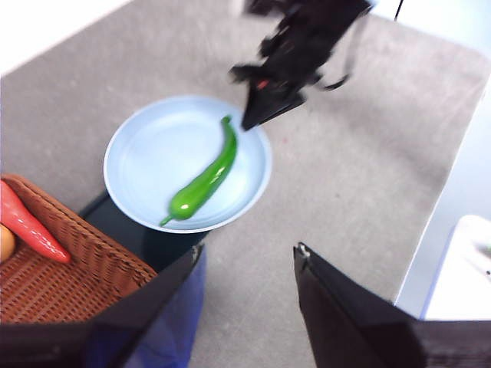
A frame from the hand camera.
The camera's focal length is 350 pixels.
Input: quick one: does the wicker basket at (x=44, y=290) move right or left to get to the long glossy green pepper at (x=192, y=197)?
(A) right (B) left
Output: (A)
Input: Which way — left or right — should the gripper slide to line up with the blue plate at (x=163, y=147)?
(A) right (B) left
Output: (B)
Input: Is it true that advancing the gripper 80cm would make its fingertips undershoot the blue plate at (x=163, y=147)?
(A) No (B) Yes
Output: (A)
